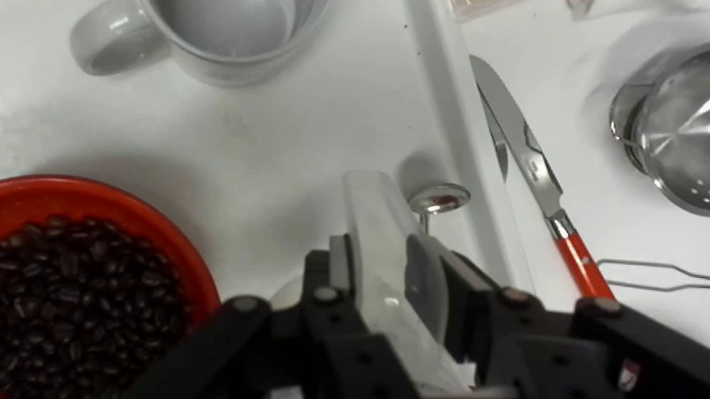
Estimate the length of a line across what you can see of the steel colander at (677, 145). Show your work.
True span: about 8.3 cm
Opposite edges: (677, 57), (677, 204)
Span in pixels = 204 - 57 = 147 px
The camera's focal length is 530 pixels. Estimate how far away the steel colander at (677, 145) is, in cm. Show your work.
Distance from the camera = focal length * true span / span in pixels = 530 * 8.3 / 147 = 29.9 cm
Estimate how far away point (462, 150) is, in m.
0.308
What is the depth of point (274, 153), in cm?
31.1
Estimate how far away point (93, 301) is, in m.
0.280
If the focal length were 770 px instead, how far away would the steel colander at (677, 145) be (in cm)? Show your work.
Distance from the camera = focal length * true span / span in pixels = 770 * 8.3 / 147 = 43.5 cm
